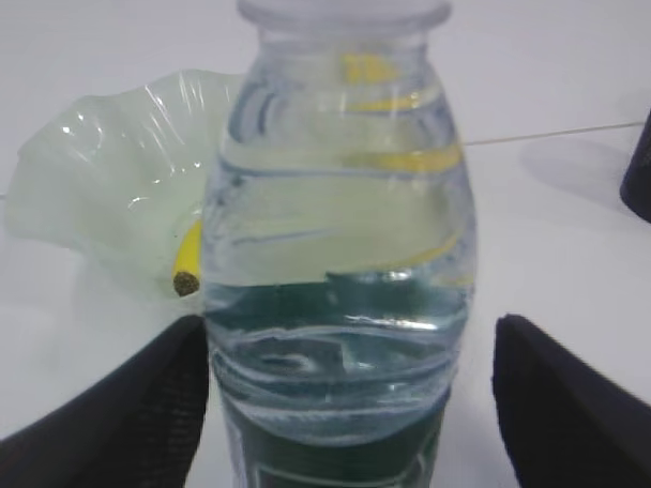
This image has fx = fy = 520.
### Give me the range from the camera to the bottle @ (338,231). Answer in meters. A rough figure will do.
0.30m

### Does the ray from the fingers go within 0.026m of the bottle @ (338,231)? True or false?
false

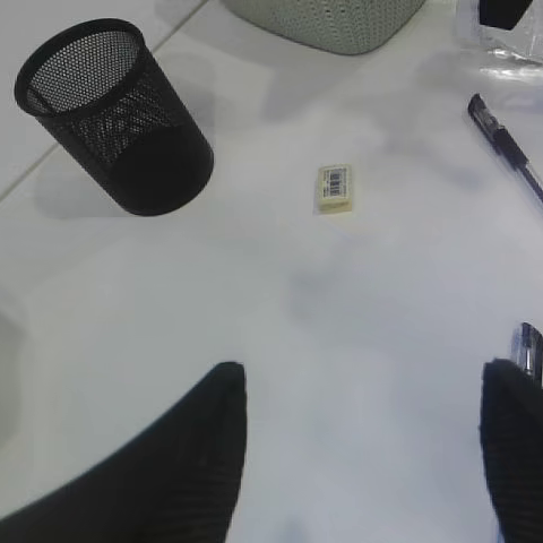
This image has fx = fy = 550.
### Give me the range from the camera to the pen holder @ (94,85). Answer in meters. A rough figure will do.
0.38m

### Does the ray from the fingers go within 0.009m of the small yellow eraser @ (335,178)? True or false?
false

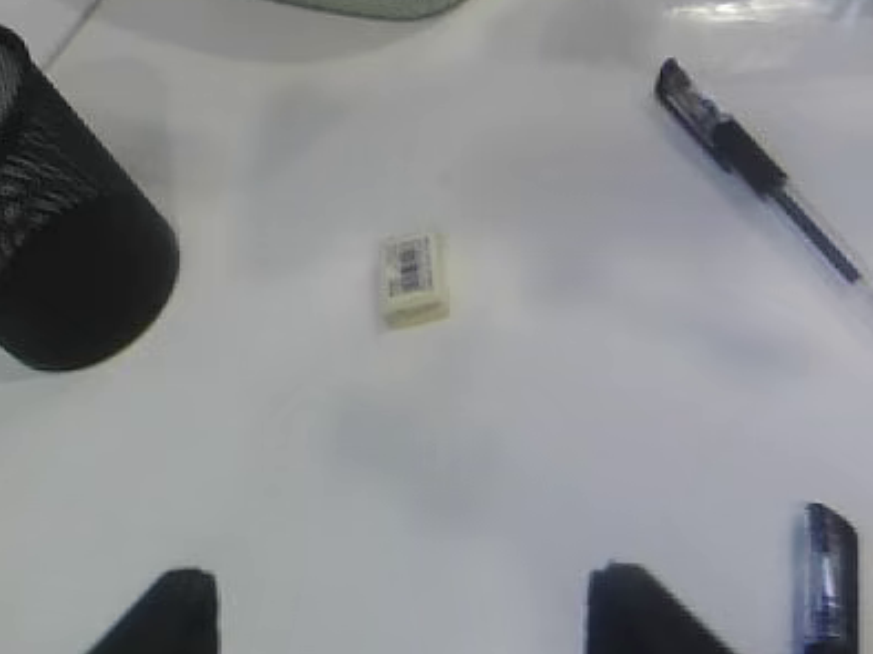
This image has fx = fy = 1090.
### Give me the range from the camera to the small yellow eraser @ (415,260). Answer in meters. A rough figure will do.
0.38m

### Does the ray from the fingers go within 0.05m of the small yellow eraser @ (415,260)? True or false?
true

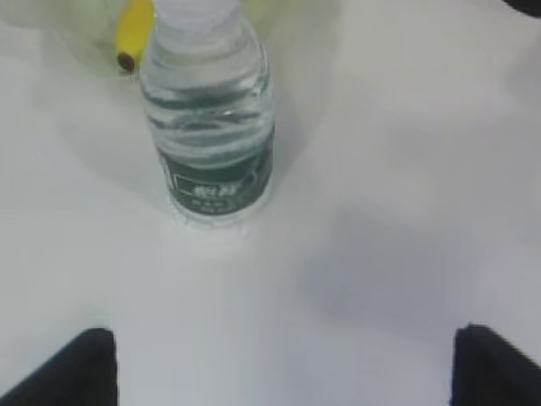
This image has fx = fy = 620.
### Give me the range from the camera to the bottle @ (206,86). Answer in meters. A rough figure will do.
0.25m

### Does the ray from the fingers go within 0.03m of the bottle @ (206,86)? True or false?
false

